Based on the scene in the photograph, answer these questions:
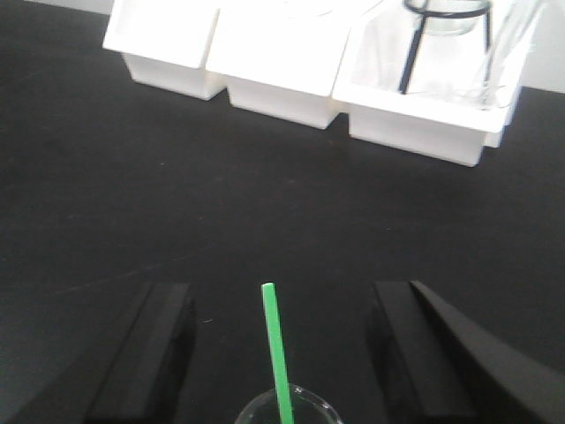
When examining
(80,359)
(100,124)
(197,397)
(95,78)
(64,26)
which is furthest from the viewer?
(64,26)

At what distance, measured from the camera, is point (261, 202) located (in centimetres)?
39.3

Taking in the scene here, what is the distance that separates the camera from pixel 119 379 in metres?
0.08

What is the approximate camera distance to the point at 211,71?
0.49 metres

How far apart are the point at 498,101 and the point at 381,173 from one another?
0.12 metres

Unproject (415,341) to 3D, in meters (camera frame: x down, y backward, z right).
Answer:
(0.031, -0.095, 0.029)

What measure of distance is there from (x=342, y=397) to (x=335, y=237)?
5.17 inches

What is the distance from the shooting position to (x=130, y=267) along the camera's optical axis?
1.115 feet

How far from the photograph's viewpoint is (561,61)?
51.5 centimetres

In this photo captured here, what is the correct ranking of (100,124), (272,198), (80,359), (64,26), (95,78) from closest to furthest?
(80,359), (272,198), (100,124), (95,78), (64,26)

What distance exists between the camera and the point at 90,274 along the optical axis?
337mm

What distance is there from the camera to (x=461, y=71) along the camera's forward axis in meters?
0.44

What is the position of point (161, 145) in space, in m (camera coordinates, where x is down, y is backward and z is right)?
(-0.058, -0.474, -0.130)

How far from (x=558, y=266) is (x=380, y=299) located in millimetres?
281

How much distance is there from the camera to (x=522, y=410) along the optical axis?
0.217 ft

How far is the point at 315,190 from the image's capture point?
1.322ft

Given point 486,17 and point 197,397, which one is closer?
point 197,397

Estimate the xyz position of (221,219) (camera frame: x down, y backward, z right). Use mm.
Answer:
(18, -378, -53)

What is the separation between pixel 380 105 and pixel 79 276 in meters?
0.29

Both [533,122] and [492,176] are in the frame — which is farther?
[533,122]

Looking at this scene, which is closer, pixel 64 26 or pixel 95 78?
pixel 95 78

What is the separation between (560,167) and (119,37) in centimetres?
51.1

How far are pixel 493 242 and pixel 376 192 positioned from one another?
10.3 centimetres
